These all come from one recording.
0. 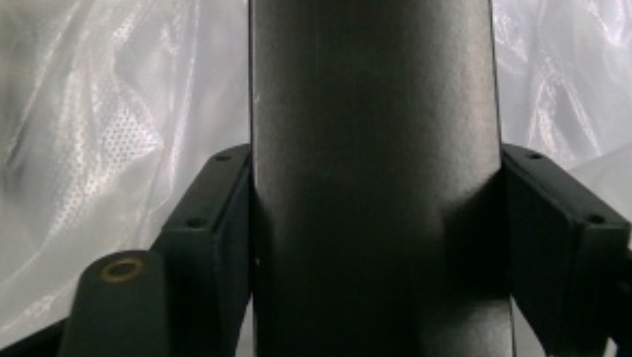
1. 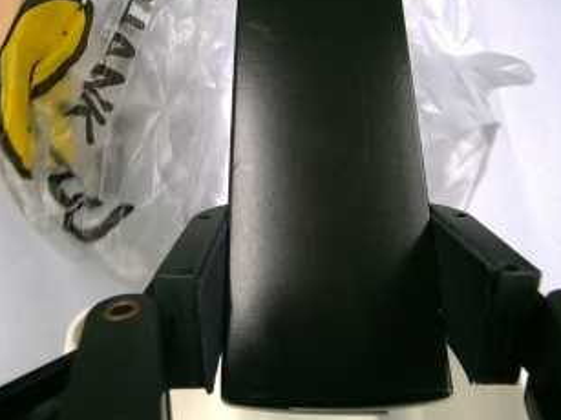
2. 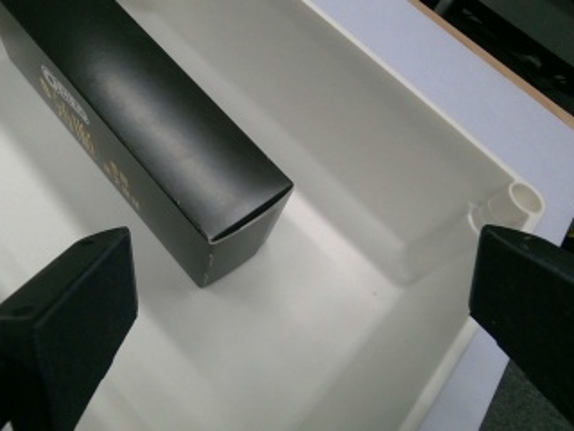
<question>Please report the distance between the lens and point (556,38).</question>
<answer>59.1 inches</answer>
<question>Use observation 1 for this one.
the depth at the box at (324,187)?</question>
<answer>3.7 inches</answer>
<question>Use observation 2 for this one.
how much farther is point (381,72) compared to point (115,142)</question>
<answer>1.4 inches</answer>
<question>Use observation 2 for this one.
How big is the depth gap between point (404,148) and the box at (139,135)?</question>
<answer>2.0 inches</answer>
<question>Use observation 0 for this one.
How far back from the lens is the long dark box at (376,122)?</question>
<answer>3.5 inches</answer>
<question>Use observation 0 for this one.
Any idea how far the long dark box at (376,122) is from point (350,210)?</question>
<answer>0.7 inches</answer>
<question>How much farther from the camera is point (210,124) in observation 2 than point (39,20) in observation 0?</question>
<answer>2.1 inches</answer>
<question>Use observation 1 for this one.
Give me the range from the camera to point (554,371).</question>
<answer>2.4 inches</answer>
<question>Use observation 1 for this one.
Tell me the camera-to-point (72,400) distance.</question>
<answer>2.0 inches</answer>
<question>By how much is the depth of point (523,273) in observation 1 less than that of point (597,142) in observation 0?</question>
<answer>3.3 inches</answer>
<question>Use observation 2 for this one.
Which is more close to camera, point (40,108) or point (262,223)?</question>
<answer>point (262,223)</answer>
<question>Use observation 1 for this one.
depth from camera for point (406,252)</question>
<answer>3.5 inches</answer>
